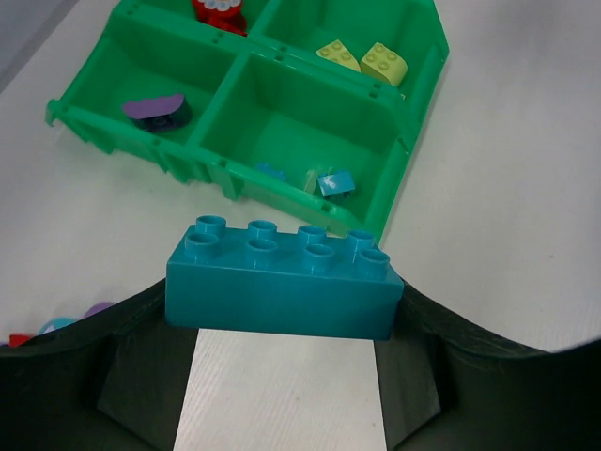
Query: how far apart the green tray at (392, 192) and the large teal brick at (282, 281)
[cm] Reply in plain English.
Result: Straight-line distance, the green tray at (392, 192) to the large teal brick at (282, 281): 26.4 cm.
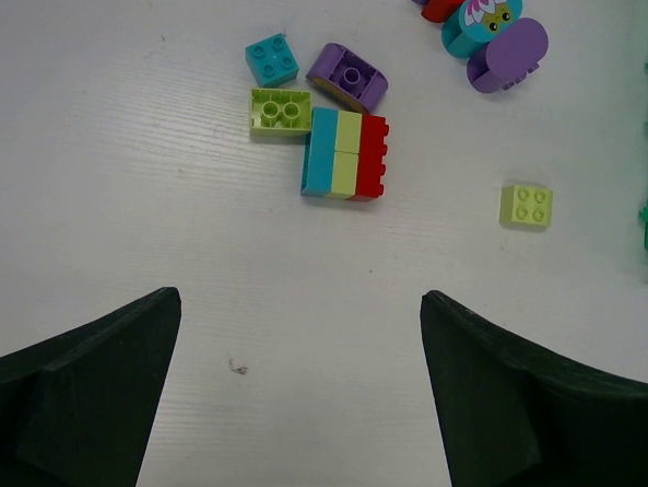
Query: how far apart point (190, 18) and the teal brick at (273, 59)
[cm] Reply in plain English.
Result: Straight-line distance, point (190, 18) to the teal brick at (273, 59): 7.7 cm.
